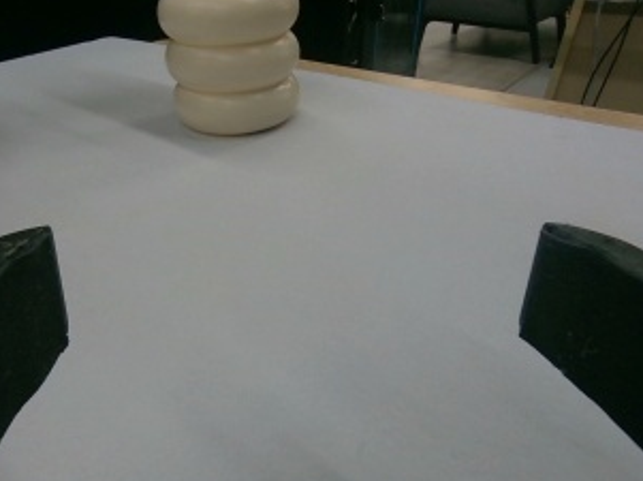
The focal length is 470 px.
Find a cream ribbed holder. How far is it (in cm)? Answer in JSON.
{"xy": [233, 43], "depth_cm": 31.9}
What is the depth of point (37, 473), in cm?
14.5
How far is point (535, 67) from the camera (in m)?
2.788
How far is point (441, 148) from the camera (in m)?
0.323
